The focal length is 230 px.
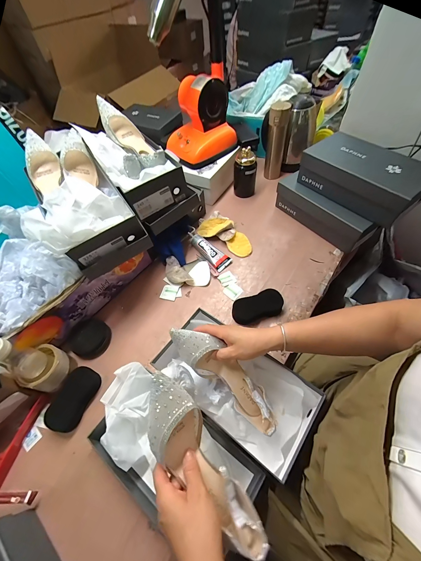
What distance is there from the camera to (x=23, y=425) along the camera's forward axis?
0.500 metres

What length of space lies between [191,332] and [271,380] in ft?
0.657

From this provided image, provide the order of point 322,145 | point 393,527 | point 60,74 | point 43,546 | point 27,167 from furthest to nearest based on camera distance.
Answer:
point 60,74 > point 322,145 > point 27,167 > point 43,546 > point 393,527

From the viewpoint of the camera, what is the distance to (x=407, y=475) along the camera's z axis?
0.218 metres

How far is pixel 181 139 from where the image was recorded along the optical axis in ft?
2.548

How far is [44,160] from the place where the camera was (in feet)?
1.769

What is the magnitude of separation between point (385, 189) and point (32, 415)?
3.096 feet

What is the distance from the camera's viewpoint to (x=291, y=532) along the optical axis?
1.236 ft

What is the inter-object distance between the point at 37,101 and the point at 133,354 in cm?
261.5

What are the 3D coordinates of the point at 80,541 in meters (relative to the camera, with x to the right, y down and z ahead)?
(-0.222, 0.445, 0.399)

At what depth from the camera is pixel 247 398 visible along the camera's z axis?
17.32 inches

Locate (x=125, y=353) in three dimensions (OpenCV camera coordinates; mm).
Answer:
(-212, 182, 585)

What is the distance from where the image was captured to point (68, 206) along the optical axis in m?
0.421

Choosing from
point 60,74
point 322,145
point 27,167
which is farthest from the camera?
point 60,74

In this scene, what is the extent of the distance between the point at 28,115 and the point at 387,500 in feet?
9.694

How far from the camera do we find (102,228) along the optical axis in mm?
461

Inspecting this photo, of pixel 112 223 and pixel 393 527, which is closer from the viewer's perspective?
pixel 393 527

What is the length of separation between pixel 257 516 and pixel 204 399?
0.615 feet

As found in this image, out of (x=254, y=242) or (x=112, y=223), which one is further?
(x=254, y=242)

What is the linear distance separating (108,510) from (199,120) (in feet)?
3.225

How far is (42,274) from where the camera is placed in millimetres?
538

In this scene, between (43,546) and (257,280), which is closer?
(43,546)

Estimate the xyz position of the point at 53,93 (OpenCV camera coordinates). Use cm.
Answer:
(-131.0, -156.0, 195.1)
